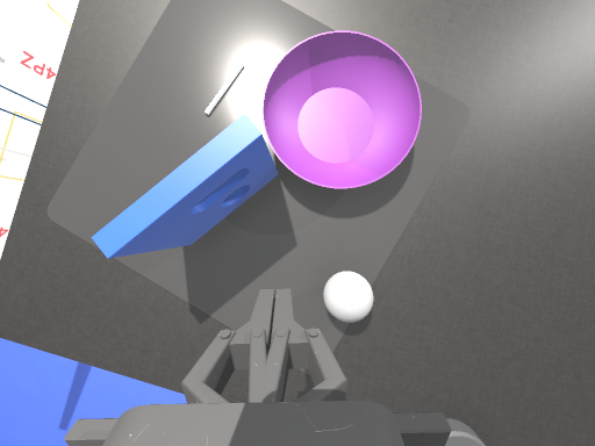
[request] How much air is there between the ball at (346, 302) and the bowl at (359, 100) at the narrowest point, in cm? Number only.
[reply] 9.5
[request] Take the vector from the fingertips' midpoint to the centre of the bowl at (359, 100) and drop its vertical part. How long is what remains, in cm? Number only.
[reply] 18.7
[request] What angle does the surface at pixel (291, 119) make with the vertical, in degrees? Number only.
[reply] 58
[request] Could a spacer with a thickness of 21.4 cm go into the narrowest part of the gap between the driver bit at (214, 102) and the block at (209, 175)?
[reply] nope
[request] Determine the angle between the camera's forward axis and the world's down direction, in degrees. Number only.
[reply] 1
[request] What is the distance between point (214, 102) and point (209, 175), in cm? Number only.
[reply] 18.0
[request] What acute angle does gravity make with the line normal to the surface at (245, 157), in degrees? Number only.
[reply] 90
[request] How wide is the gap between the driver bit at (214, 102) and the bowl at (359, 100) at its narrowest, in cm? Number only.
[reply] 6.6
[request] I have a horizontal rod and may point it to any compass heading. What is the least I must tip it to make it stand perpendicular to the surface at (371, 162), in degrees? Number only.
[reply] 53
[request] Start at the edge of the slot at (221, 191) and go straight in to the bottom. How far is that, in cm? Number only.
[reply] 0.7
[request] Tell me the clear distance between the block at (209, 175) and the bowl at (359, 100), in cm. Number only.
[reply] 0.7
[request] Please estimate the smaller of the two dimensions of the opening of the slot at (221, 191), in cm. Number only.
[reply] 2.5
